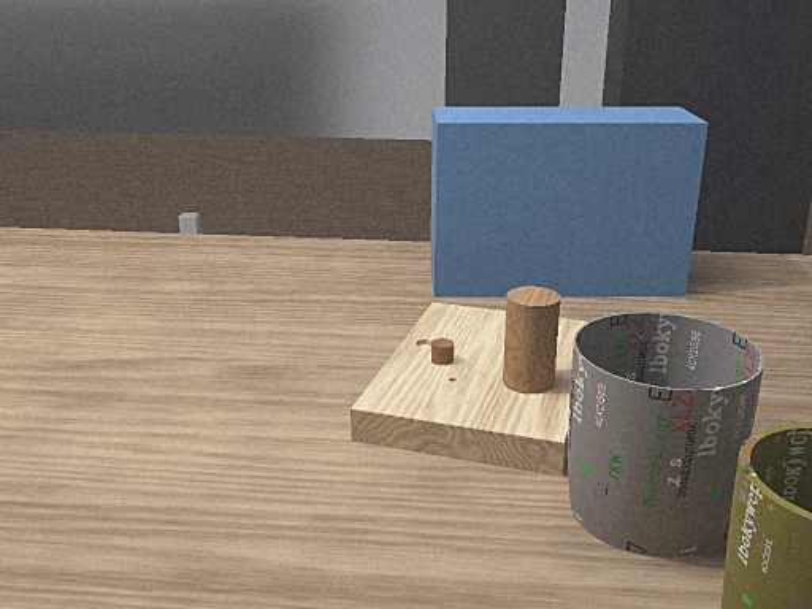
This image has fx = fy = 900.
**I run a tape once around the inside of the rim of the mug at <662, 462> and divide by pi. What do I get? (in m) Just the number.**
0.083

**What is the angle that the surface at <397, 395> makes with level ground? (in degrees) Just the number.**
0

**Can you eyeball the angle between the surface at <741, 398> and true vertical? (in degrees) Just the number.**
0

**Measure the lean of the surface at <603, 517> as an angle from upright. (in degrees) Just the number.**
7

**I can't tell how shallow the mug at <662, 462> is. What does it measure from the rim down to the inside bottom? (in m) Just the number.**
0.083

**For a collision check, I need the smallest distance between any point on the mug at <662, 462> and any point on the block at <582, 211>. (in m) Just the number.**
0.204

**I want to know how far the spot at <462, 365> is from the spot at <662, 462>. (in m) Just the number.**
0.181

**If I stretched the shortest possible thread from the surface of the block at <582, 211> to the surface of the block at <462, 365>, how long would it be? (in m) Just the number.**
0.061

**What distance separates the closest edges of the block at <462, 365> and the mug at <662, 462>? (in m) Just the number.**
0.007

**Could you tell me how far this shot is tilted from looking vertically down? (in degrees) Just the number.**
68

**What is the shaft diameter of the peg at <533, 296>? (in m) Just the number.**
0.030

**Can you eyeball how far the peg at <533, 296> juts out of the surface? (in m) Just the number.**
0.055

